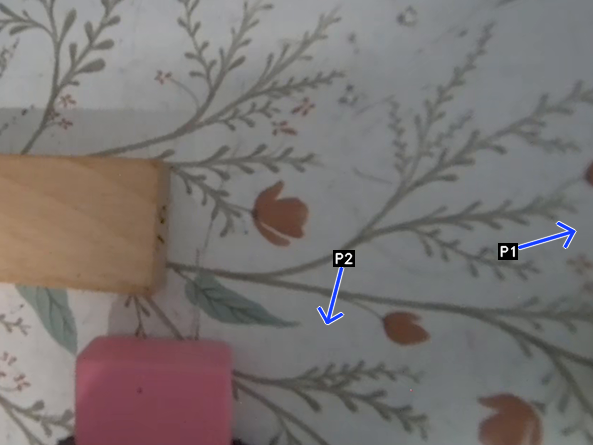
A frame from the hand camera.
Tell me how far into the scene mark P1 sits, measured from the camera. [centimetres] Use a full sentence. The camera's distance to mark P1 comes out to 10.6 cm.
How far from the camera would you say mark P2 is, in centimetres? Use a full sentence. The estimated depth of mark P2 from the camera is 10.3 cm.
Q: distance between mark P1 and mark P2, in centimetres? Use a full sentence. The straight-line distance between mark P1 and mark P2 is 4.7 cm.
